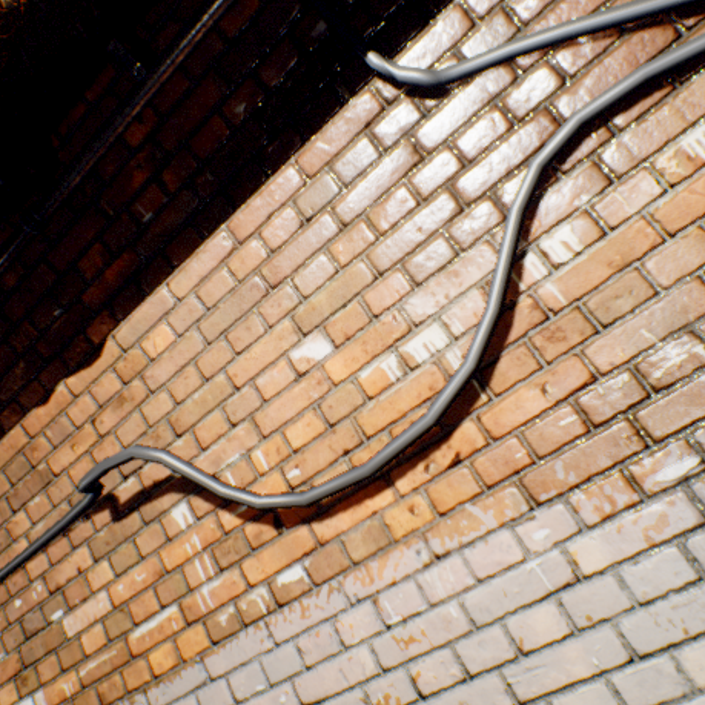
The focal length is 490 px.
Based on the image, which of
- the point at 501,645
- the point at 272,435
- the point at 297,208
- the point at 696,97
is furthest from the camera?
the point at 272,435

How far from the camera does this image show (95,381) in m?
1.86

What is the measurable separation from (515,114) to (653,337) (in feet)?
2.17

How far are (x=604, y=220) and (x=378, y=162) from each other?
63 cm

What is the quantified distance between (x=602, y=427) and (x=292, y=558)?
988 millimetres

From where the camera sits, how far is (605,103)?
1139 mm

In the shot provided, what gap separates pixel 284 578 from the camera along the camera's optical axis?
1.59 m

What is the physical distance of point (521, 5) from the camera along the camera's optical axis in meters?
1.22

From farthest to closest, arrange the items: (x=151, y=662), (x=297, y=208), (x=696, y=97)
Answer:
(x=151, y=662), (x=297, y=208), (x=696, y=97)

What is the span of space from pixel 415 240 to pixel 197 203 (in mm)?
736

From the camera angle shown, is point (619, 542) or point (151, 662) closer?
point (619, 542)

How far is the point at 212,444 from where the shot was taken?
171cm

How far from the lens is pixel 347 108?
1.39 metres

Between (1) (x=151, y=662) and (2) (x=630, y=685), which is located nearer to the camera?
(2) (x=630, y=685)

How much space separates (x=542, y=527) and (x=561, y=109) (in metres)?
1.06

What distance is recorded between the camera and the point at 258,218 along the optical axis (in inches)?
60.7

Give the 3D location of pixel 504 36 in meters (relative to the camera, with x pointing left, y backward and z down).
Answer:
(-0.40, -1.25, -0.84)

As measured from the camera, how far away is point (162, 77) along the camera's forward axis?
111cm

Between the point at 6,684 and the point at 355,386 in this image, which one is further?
the point at 6,684

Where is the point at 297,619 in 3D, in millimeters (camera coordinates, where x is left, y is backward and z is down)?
(173, -1574, 816)

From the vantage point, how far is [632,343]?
3.91 feet

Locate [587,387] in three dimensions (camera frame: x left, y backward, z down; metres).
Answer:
(-0.58, -1.23, 0.08)

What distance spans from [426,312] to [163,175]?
38.3 inches
